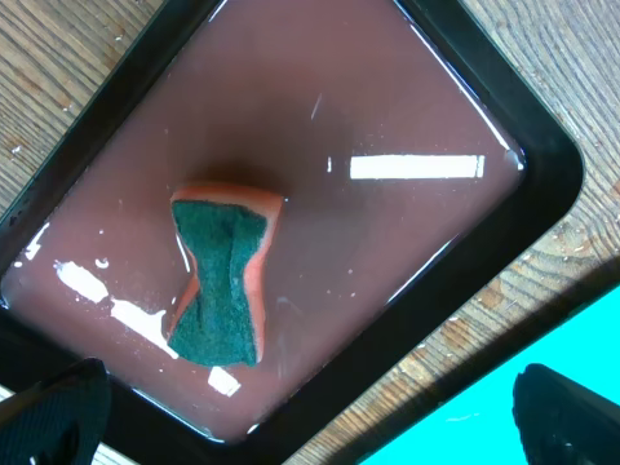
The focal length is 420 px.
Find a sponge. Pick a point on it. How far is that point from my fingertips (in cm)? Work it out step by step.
Where the fingertips would meet: at (309, 382), depth ≈ 9.5 cm
Sponge: at (226, 213), depth ≈ 19.3 cm
Forward = object depth - fingertip depth = 19.3 - 9.5 = 9.8 cm
Right of the fingertips ≈ -3.9 cm
Down from the fingertips ≈ -4.3 cm
Distance = √(forward² + right² + down²) = √(9.8² + (-3.9)² + (-4.3)²) = 11.4 cm
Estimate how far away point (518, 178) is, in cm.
22.4
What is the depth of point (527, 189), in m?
0.222
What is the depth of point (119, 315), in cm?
23.6
